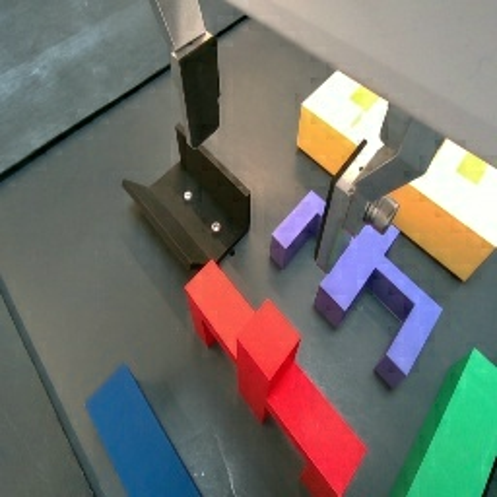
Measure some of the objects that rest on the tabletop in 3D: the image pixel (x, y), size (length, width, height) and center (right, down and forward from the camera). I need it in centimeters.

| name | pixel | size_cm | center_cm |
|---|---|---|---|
| red block | [266, 346] | [3.3, 3.2, 10.0] | [1.2, 7.3, 23.5] |
| purple block | [364, 263] | [9.6, 9.3, 3.1] | [13.2, 3.8, 30.3] |
| purple block | [303, 224] | [7.0, 2.4, 3.0] | [5.4, -1.2, 33.6] |
| black metal bracket | [200, 212] | [12.3, 8.7, 4.7] | [-7.1, -3.9, 34.1] |

